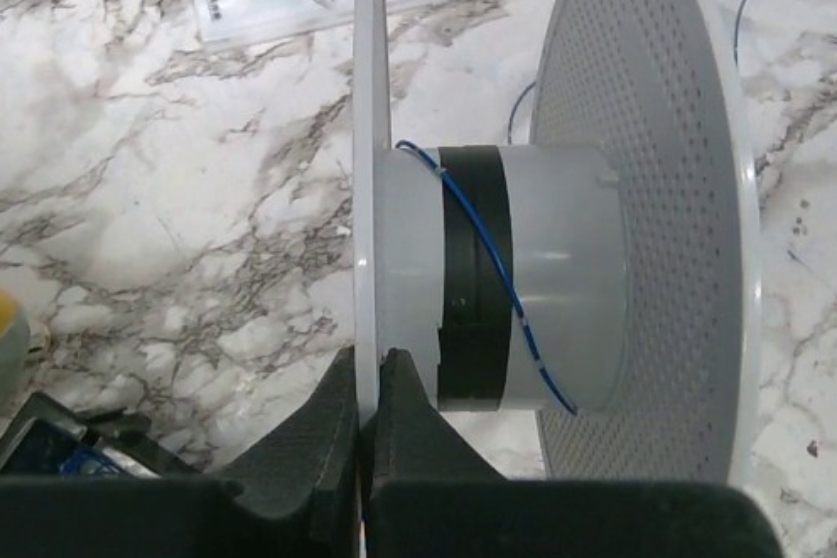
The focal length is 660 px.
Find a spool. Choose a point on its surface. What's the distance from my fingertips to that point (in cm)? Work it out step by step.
Where the fingertips would meet: at (377, 363), depth ≈ 14.9 cm
Spool: at (621, 219), depth ≈ 16.1 cm
Ahead = object depth - fingertip depth = 16.1 - 14.9 = 1.2 cm
Right of the fingertips ≈ 5.9 cm
Down from the fingertips ≈ -3.3 cm
Straight-line distance = √(ahead² + right² + down²) = √(1.2² + 5.9² + (-3.3)²) = 6.9 cm
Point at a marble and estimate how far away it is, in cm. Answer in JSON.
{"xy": [149, 186], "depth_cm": 40.0}
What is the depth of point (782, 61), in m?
0.44
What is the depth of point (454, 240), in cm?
16.3
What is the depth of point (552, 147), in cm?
18.0
